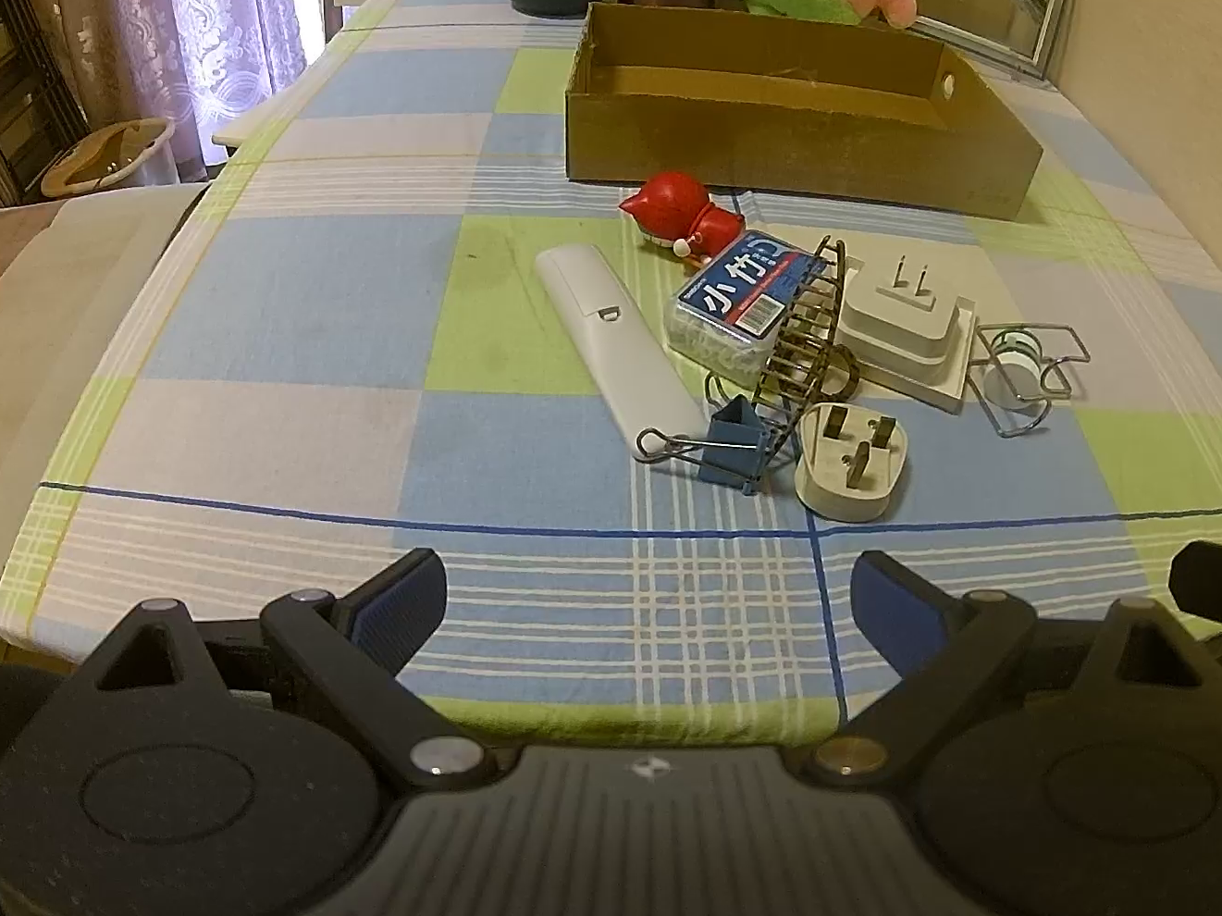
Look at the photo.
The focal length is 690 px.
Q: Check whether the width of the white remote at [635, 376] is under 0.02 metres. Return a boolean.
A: False
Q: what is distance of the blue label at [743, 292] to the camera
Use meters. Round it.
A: 0.34 metres
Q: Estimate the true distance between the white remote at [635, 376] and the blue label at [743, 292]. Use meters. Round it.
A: 0.07 metres
